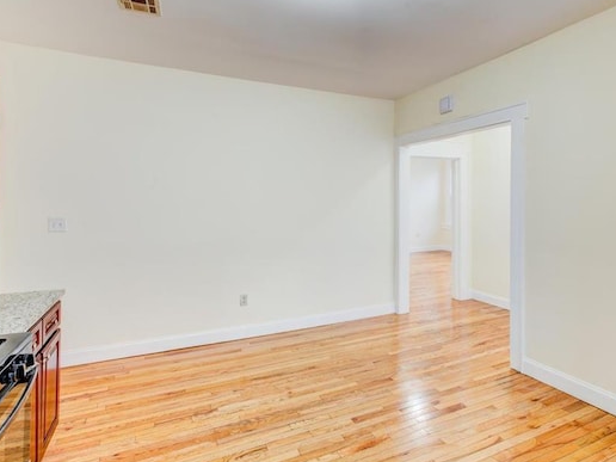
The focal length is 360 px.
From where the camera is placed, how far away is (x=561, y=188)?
107 inches

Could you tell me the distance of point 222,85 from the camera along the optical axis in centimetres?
372

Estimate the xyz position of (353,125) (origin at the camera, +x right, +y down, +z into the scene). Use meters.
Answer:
(0.57, -1.29, 4.43)

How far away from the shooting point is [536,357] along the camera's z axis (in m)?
2.98

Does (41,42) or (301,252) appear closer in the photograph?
(41,42)

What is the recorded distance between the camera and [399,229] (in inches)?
184

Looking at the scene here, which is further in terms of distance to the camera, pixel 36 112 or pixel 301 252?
pixel 301 252

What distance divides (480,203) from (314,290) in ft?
9.49

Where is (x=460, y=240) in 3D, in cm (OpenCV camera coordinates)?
(228, 14, 536)

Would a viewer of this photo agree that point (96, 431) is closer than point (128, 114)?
Yes

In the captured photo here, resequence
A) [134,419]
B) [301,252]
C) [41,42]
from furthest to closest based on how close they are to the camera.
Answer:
[301,252]
[41,42]
[134,419]

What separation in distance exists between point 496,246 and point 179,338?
4.29 meters

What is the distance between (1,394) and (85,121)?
2.68 m

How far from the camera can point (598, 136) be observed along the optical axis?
2489 mm

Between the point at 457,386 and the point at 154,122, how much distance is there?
355 centimetres

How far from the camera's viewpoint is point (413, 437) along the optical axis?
226 centimetres

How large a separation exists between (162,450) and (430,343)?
104 inches

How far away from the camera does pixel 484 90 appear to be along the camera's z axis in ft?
10.9

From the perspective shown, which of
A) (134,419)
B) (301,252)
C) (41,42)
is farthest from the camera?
(301,252)

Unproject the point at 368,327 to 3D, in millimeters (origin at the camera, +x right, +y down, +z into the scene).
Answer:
(707, 1125, 4228)

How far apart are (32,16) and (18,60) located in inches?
26.9

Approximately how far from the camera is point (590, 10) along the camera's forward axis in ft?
7.80

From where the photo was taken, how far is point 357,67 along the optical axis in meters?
3.44
